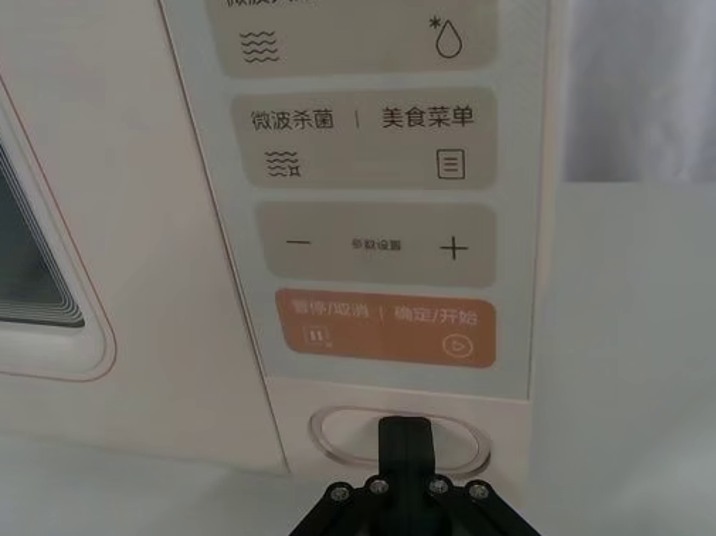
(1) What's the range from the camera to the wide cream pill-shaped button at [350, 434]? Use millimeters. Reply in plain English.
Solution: Measured from the camera, the wide cream pill-shaped button at [350, 434] is 177 millimeters away.
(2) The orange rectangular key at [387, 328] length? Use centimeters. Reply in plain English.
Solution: In real life, the orange rectangular key at [387, 328] is about 5.9 centimeters long.
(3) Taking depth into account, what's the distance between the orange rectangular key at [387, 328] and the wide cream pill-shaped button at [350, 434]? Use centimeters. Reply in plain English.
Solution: The orange rectangular key at [387, 328] and the wide cream pill-shaped button at [350, 434] are 4.8 centimeters apart.
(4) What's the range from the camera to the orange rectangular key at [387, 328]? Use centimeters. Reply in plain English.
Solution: The distance from the camera to the orange rectangular key at [387, 328] is 14.9 centimeters.
